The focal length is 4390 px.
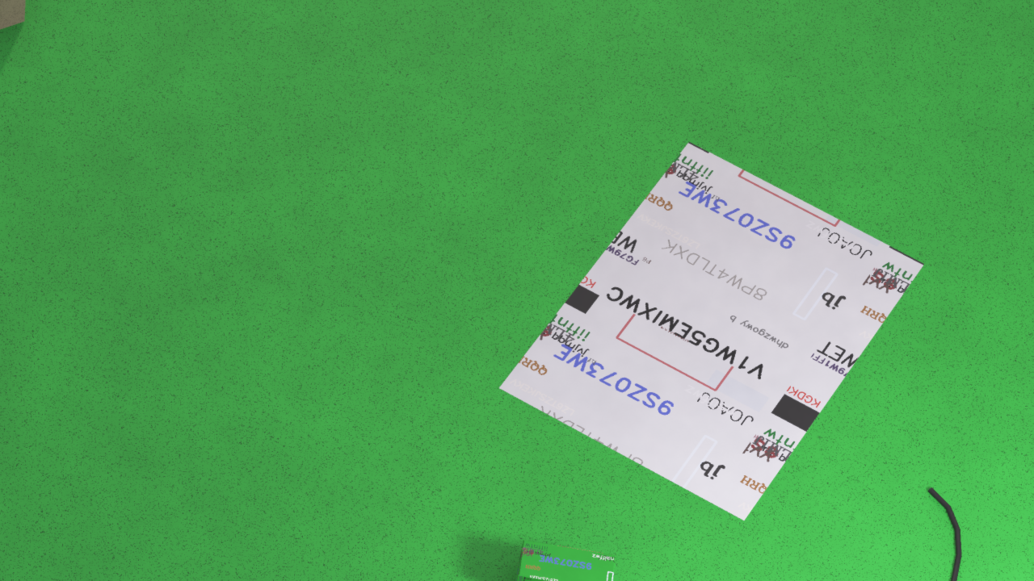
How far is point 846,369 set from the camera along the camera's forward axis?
3323 mm

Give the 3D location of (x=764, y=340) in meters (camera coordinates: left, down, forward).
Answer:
(-0.188, 0.038, 3.331)

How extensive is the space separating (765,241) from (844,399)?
0.16 meters

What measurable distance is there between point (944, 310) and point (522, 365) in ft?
1.11

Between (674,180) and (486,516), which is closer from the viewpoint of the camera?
(486,516)

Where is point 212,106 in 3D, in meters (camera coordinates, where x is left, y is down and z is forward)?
(0.236, -0.143, 3.410)

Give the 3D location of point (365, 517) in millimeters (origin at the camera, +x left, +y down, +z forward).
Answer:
(110, 165, 3185)

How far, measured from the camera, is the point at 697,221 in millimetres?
3396

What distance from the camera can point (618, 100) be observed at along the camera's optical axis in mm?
3464

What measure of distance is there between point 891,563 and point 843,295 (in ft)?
0.82

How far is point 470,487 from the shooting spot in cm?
321.3

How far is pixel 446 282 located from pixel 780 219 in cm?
27.4

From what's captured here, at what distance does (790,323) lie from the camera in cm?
334.5

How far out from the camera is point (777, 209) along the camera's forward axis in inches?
134.40

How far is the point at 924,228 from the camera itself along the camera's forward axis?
3.42 metres

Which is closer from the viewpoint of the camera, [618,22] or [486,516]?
[486,516]

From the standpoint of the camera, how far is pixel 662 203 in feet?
11.16

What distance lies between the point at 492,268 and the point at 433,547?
0.27 meters

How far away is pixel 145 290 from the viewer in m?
3.29

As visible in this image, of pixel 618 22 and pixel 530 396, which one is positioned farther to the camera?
pixel 618 22

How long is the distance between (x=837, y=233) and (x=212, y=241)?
0.49 m
